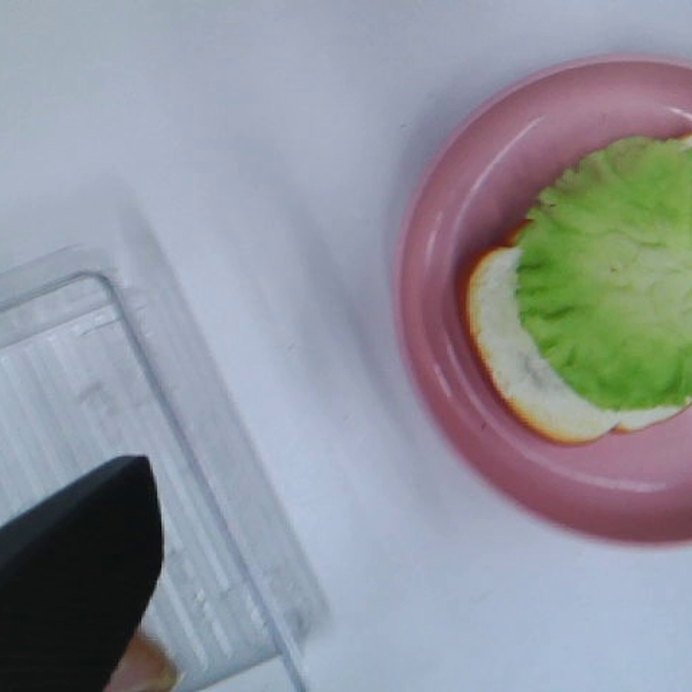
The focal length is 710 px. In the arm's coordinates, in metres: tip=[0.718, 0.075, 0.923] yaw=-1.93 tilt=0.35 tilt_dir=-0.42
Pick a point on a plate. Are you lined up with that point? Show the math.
Plate: at (653, 483)
Spot straight below the gripper: (424, 383)
Error right in the picture ≈ 0.102 m
Error up in the picture ≈ -0.045 m
Picture right, in the arm's axes = (cos(yaw), sin(yaw)) = (cos(-1.93), sin(-1.93)) = (-0.352, -0.936)
Picture up, in the arm's axes = (-sin(yaw), cos(yaw)) = (0.936, -0.352)
Move = error right · picture right + error up · picture up = 0.102 · (-0.352, -0.936) + (-0.045) · (0.936, -0.352) = (-0.078, -0.080) m
New position = tip + move = (0.718, 0.075) + (-0.078, -0.080) = (0.640, -0.005) m
Distance to move = √((-0.078)² + (-0.080)²) = 0.112 m
Lined up (within 0.02 m)? 0.112 ≥ 0.02, so no
